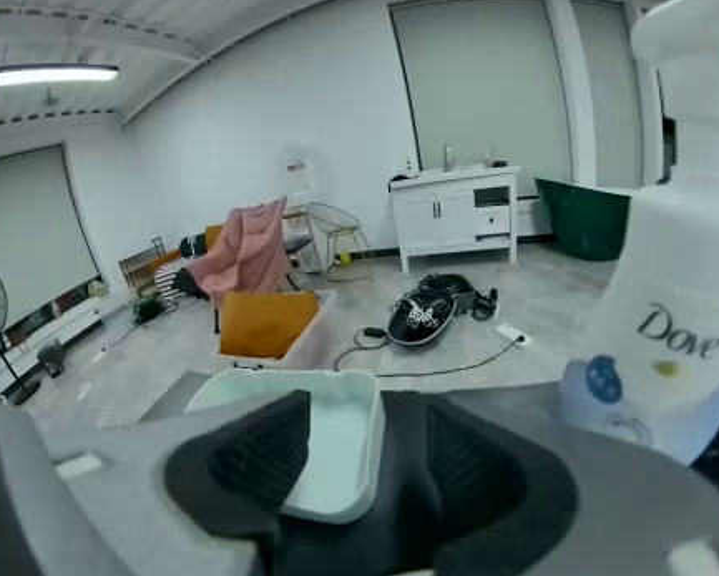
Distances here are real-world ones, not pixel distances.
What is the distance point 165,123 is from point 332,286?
10.672 ft

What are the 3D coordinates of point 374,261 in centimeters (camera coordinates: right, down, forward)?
(15.5, -27.6, 258.0)

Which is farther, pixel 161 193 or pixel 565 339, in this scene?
pixel 161 193

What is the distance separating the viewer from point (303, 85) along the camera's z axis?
2.041 m

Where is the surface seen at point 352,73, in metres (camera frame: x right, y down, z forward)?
(-0.081, -2.032, 1.912)

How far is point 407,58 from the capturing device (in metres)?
1.814

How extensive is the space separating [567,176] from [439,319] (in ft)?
7.064

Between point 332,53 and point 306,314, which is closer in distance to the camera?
point 306,314

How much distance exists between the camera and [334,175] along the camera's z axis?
2.385 m

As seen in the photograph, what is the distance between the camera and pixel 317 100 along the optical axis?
2084 millimetres

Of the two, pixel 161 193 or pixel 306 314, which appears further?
pixel 161 193

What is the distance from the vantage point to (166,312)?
2.532m

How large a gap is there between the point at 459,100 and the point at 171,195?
3785 millimetres

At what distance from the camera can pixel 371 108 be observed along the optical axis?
80.04 inches

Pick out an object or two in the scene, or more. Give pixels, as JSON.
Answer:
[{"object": "white tray", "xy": [331, 453]}, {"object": "white Dove pump bottle", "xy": [683, 297]}]

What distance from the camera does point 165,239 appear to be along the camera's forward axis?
3304mm

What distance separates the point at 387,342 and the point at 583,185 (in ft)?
7.935

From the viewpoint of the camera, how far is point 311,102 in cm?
210.3
